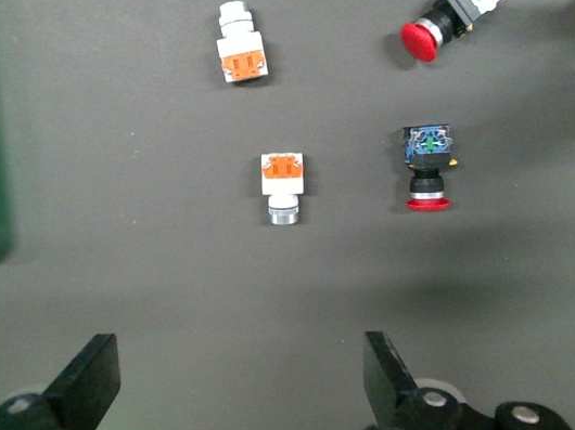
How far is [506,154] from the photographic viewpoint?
396mm

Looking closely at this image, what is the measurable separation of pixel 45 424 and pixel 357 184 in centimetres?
33.9

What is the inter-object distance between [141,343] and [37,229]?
0.16 metres

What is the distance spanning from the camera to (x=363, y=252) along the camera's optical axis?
0.42 m

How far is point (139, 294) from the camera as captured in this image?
0.43 metres

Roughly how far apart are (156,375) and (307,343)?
167 mm

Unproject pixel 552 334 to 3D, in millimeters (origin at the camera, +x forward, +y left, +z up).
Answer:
(445, -273, -123)

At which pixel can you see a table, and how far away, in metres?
(241,44), 0.342 metres

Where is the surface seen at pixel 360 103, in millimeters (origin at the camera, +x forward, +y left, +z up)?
(382, -66, 102)

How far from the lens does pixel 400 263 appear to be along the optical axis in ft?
1.39

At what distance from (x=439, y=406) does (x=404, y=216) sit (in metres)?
0.32

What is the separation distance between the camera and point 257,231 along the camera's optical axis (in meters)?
0.41

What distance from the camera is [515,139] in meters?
0.39

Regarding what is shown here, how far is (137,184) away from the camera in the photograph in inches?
15.70

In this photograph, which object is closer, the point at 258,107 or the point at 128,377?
the point at 258,107

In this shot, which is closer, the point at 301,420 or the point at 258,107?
the point at 258,107

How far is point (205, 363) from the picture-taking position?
0.45 meters

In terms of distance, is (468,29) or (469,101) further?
(469,101)
